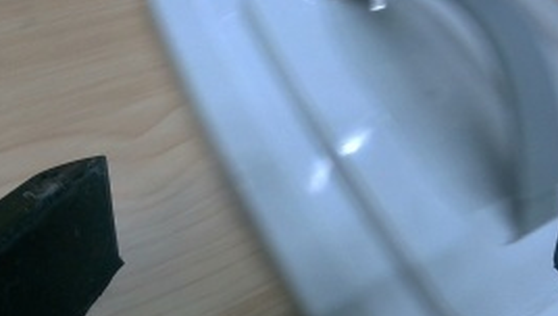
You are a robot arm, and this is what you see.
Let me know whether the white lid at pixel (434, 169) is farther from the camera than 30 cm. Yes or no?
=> No.
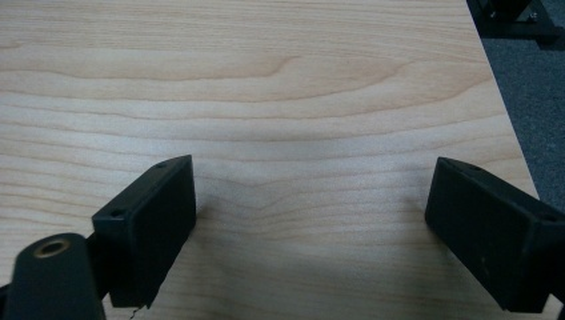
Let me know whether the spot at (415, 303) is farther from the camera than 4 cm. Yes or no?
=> Yes.
